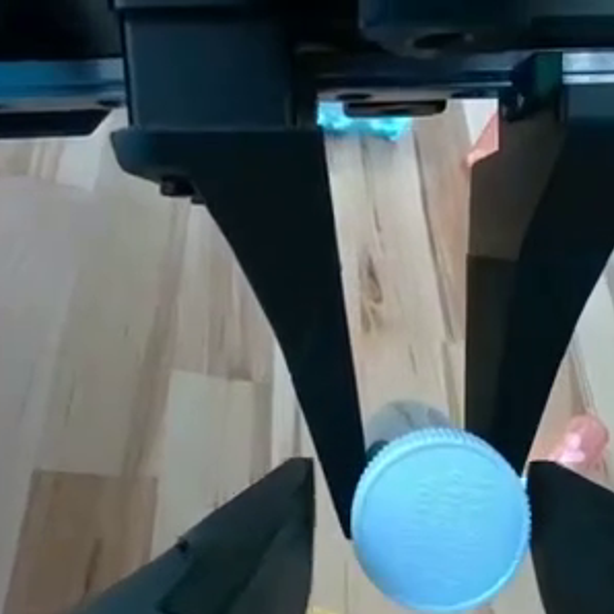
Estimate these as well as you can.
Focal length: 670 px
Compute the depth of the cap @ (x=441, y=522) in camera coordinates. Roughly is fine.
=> It's roughly 10 cm from the lens.
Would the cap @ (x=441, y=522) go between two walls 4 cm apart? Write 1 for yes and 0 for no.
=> 1
